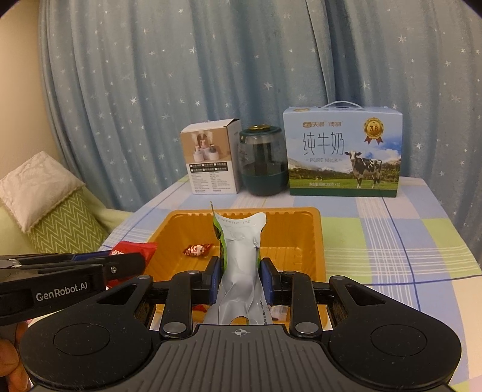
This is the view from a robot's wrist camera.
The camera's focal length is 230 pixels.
Query: Can you tell whether the dark green jar is broader than 50 millimeters? Answer yes or no.
Result: Yes.
Query: depth check: the small red-brown candy at (199, 249) vs the dark green jar, which is farther
Result: The dark green jar.
Query: Give the depth of the orange plastic tray relative to the camera.
Result: Around 376 millimeters.
Query: Length of the dark green jar?
Result: Around 175 millimeters.
Query: I'm trying to figure out if the blue milk carton box or the green zigzag cushion is closer to the camera. Which?
Result: The blue milk carton box.
